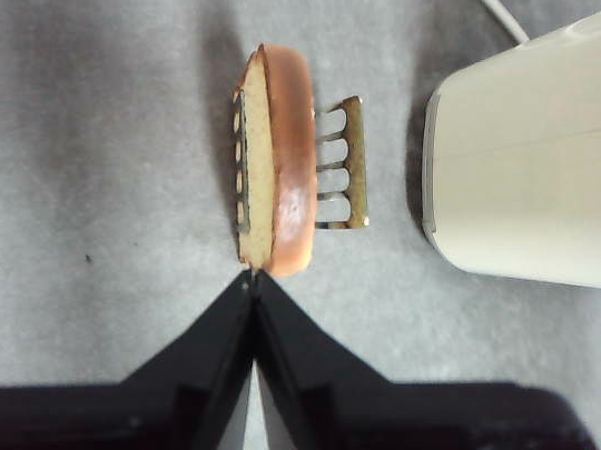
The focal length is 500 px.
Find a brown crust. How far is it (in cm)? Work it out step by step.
Position in the image: (291, 95)
Endpoints: (284, 47), (294, 272)
Apparent size = sqrt((294 - 284)^2 + (272 - 47)^2) = 225 px
True size ≈ 9.6 cm
Depth = focal length * true size / apparent size = 500 * 9.6 / 225 = 21.3 cm
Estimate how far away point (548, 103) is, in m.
0.267
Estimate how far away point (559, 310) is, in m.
0.414
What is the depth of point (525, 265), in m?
0.296
